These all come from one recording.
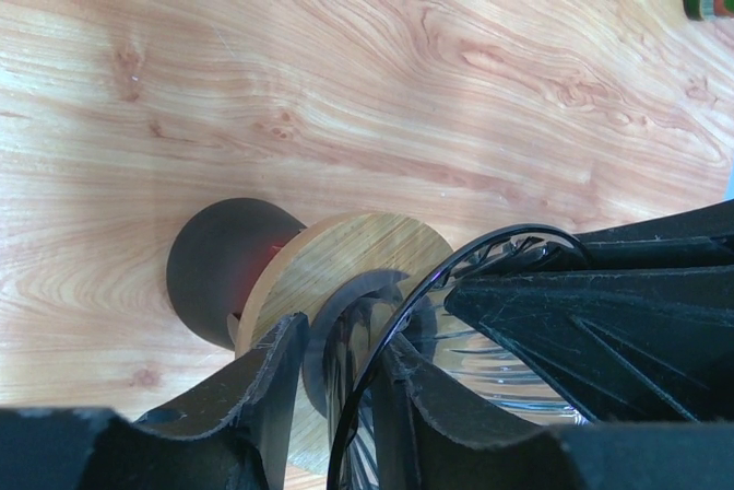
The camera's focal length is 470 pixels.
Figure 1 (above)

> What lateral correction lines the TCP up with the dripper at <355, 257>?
0.008m to the right
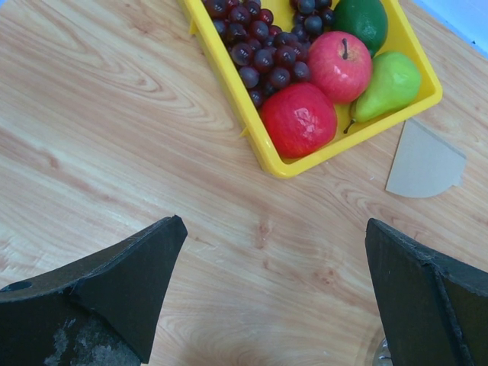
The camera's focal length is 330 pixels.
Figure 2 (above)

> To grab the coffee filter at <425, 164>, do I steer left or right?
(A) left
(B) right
B
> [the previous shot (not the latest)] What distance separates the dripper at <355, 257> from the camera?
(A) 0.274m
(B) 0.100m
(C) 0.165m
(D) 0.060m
C
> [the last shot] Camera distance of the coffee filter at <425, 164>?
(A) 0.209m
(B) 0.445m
B
